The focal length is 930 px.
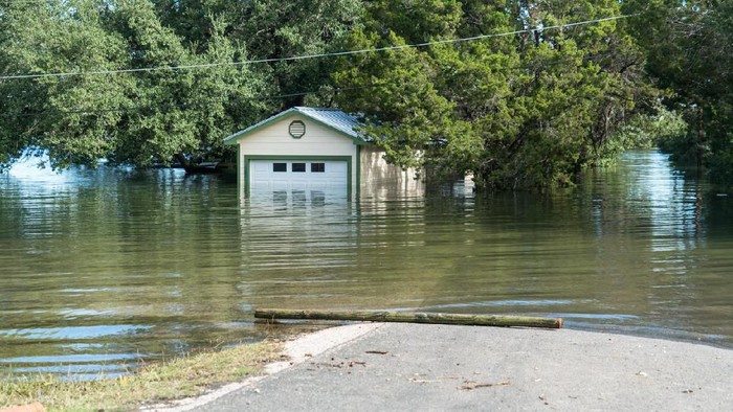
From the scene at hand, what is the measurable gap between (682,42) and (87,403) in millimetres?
25104

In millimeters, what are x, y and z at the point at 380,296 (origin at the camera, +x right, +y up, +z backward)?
(216, -1381, -14227)

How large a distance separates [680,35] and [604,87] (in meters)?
10.7

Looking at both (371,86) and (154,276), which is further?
(371,86)

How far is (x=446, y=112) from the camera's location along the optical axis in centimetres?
3716

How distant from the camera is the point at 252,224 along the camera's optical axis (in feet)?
85.7

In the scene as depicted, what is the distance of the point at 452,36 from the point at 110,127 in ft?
60.8

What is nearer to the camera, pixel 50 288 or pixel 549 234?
pixel 50 288

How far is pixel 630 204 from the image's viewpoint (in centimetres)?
3272

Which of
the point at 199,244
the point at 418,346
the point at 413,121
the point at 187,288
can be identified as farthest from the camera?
the point at 413,121

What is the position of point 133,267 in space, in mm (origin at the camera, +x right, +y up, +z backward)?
(-4445, -1169, -17797)

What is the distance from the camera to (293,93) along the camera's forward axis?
5194 cm

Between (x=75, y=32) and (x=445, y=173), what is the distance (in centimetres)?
1998

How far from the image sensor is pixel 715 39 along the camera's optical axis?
88.4 feet

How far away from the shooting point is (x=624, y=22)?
1491 inches

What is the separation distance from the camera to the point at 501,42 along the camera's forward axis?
130 feet

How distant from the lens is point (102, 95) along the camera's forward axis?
45.4 meters

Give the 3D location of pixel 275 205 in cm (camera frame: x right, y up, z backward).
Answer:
(-318, 2, -3272)

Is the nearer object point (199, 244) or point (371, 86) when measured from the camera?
point (199, 244)

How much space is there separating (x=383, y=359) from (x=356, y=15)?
1684 inches

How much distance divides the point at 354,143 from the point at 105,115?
13629 millimetres

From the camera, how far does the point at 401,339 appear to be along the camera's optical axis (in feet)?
33.4

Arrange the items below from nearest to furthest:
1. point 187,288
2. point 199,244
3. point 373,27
point 187,288
point 199,244
point 373,27
